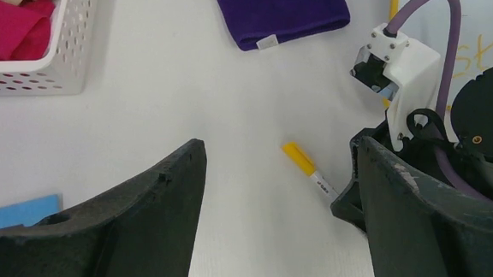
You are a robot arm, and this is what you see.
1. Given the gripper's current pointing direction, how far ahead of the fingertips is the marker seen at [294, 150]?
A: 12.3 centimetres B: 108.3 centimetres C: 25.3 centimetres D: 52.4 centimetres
A
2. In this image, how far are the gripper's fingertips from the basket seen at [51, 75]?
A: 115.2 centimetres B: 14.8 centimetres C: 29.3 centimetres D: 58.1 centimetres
C
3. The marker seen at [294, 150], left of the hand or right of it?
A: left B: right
B
